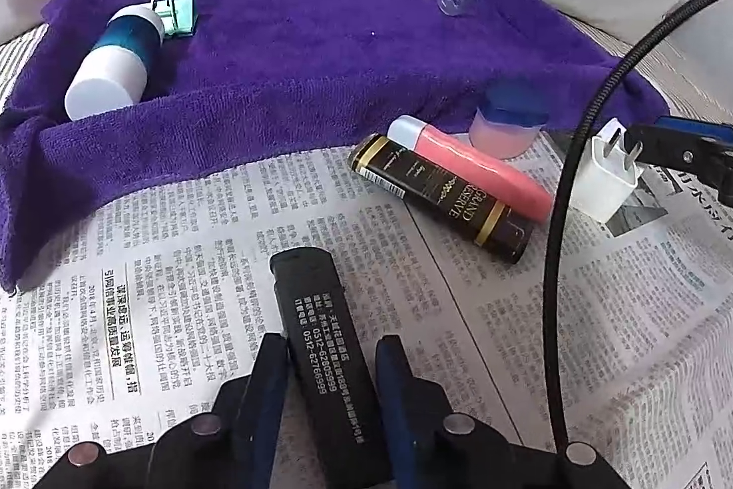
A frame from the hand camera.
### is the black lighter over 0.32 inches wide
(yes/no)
yes

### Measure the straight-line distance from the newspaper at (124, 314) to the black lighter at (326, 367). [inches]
around 3 inches

